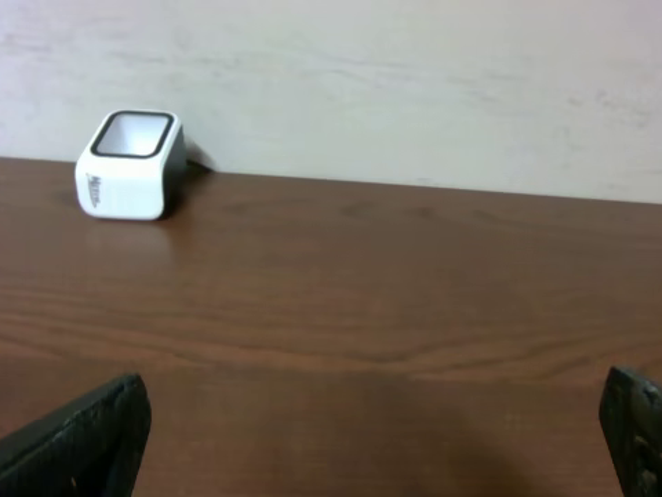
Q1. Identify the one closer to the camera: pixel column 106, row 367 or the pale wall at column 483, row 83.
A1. pixel column 106, row 367

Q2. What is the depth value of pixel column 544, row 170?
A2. 57.1 cm

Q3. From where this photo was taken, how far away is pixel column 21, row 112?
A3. 59.2 cm

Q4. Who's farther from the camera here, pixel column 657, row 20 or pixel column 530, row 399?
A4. pixel column 657, row 20

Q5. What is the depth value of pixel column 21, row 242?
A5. 44.8 cm

